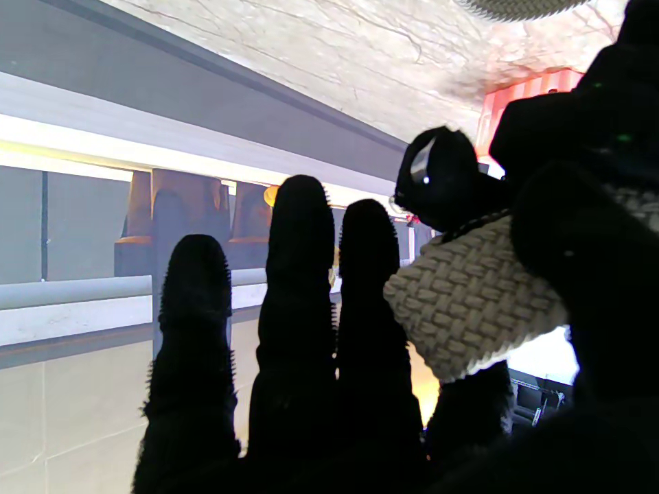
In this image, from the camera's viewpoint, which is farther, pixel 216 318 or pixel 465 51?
pixel 465 51

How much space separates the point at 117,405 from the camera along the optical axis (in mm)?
347

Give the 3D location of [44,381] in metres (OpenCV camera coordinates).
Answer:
(-0.223, 0.106, 0.307)

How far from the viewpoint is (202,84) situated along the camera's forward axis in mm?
412

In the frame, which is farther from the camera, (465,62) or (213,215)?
(213,215)

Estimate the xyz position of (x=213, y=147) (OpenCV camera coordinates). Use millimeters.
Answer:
(-126, -109, 422)

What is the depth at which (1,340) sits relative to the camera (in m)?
0.288

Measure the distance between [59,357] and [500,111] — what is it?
0.482 metres

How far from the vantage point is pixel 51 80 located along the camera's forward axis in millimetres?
311

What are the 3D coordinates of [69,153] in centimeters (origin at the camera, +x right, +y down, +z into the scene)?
(-21.2, -7.7, 32.0)

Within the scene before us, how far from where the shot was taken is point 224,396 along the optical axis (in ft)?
0.344

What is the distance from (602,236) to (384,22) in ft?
0.984

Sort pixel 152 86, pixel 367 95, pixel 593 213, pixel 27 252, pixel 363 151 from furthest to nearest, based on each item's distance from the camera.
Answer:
pixel 363 151, pixel 367 95, pixel 152 86, pixel 27 252, pixel 593 213

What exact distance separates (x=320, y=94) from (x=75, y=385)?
42.0 centimetres

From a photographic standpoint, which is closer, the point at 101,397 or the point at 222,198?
the point at 101,397

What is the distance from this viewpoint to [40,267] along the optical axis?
306 mm

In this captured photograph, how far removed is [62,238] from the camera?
0.317 metres

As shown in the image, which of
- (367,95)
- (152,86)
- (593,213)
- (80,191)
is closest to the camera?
(593,213)

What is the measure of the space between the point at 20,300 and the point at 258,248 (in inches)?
9.08

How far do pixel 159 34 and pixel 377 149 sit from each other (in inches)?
15.80

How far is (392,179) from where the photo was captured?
0.728m

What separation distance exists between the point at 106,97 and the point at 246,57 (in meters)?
0.146

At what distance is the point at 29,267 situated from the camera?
301 mm
